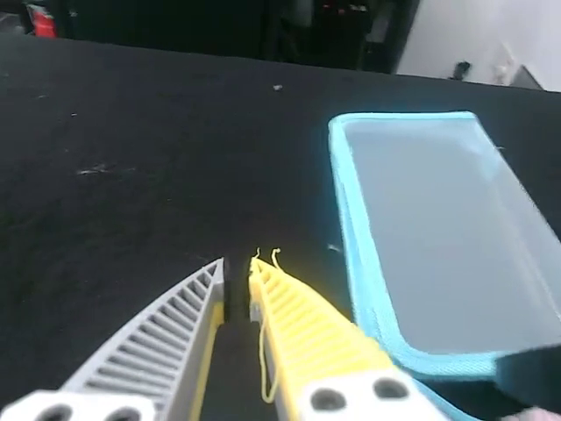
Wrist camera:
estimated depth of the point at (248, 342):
0.218 m.
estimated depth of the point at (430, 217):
0.301 m.
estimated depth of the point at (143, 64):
0.419 m.
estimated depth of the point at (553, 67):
1.254 m.
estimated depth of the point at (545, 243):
0.285 m.
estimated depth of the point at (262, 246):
0.262 m.
